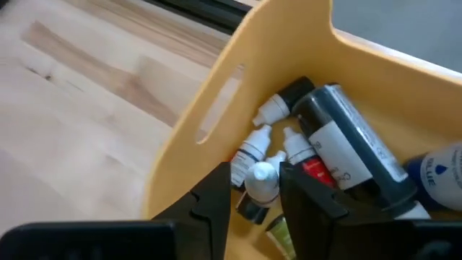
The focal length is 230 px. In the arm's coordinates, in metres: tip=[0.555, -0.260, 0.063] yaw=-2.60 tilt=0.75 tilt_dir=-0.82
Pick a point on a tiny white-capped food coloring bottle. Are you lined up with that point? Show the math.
Tiny white-capped food coloring bottle: at (261, 177)
Going straight down, the gripper lands at: (257, 170)
Gap right in the picture ≈ 0.002 m
Gap up in the picture ≈ -0.004 m
Picture right, in the arm's axes = (cos(yaw), sin(yaw)) = (cos(-2.60), sin(-2.60)) = (-0.857, -0.516)
Picture up, in the arm's axes = (-sin(yaw), cos(yaw)) = (0.516, -0.857)
Move = gap right × picture right + gap up × picture up = 0.002 × (-0.857, -0.516) + (-0.004) × (0.516, -0.857) = (-0.004, 0.002) m
New position = tip + move = (0.555, -0.260) + (-0.004, 0.002) = (0.551, -0.258) m
Length of the move = √((-0.004)² + 0.002²) = 0.004 m
Lined up (within 0.02 m)? 0.004 < 0.02, so yes
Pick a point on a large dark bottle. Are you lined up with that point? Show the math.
Large dark bottle: at (346, 144)
Going straight down, the gripper lands at: (257, 170)
Gap right in the picture ≈ 0.049 m
Gap up in the picture ≈ 0.017 m
Picture right, in the arm's axes = (cos(yaw), sin(yaw)) = (cos(-2.60), sin(-2.60)) = (-0.857, -0.516)
Picture up, in the arm's axes = (-sin(yaw), cos(yaw)) = (0.516, -0.857)
Move = gap right × picture right + gap up × picture up = 0.049 × (-0.857, -0.516) + 0.017 × (0.516, -0.857) = (-0.033, -0.040) m
New position = tip + move = (0.555, -0.260) + (-0.033, -0.040) = (0.522, -0.300) m
Length of the move = √((-0.033)² + (-0.040)²) = 0.052 m
Lined up (within 0.02 m)? 0.052 ≥ 0.02, so no
